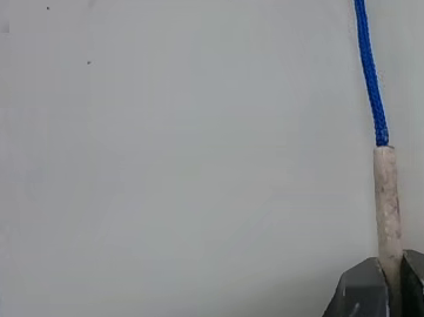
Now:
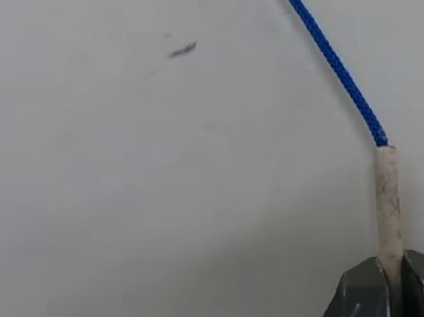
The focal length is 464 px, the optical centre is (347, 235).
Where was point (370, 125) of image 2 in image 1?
moved
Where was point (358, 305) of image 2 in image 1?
on the gripper
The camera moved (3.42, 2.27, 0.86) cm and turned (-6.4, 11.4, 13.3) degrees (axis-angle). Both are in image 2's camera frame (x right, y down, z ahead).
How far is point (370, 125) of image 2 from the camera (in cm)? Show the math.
Match in image 1: it moved, so can't triangulate
Estimated depth ≈ 10.2 cm
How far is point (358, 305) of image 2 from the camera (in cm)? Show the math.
Match in image 1: it moves with the camera, so can't triangulate
Estimated depth ≈ 7.1 cm
